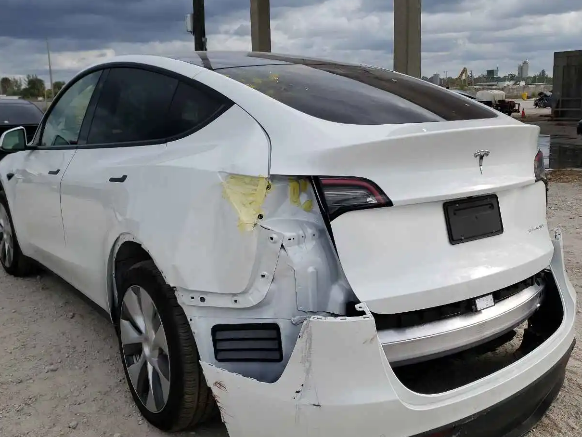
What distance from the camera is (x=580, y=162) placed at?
39.6 ft

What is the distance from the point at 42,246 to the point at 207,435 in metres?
2.03

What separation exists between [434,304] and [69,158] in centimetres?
235

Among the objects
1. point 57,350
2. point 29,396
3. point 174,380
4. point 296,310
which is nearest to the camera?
point 296,310

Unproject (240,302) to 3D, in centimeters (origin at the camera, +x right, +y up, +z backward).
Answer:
(-18, -29, -207)

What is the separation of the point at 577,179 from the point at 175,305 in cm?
918

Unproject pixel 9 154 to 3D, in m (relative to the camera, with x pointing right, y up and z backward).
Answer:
(-2.26, 0.51, -4.71)

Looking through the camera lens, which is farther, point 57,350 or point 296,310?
point 57,350

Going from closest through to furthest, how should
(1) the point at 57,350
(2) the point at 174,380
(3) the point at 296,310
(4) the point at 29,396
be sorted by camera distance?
1. (3) the point at 296,310
2. (2) the point at 174,380
3. (4) the point at 29,396
4. (1) the point at 57,350

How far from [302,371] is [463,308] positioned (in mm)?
693

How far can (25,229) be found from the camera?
430cm

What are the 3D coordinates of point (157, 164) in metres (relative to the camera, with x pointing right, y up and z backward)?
(-0.58, 0.23, -2.53)

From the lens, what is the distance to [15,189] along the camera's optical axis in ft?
14.4

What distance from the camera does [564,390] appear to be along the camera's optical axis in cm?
297

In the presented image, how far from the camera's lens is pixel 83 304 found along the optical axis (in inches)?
170

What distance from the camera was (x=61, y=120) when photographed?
389 cm

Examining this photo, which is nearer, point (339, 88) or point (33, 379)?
point (339, 88)

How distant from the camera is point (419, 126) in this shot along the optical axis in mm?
2244

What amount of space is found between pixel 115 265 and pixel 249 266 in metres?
1.11

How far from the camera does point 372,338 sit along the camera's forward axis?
1.89 meters

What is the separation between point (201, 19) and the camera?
12875mm

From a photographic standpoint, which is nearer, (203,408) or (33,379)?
(203,408)

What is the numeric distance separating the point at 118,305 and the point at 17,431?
0.72 metres
